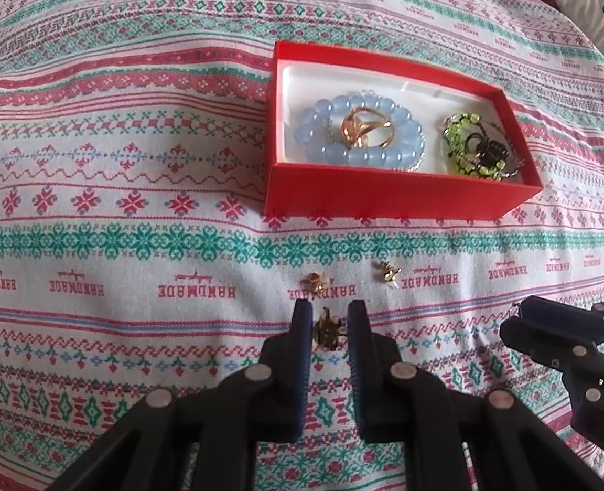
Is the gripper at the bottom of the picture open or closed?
Slightly open
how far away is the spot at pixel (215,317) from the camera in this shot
16.0 cm
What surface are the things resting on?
A patterned cloth
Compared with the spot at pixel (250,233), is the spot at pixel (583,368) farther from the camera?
no
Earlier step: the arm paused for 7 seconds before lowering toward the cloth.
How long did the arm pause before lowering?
7 seconds
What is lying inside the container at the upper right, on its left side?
It is a light blue beaded bracelet with a gold-coloured ring-like piece on it.
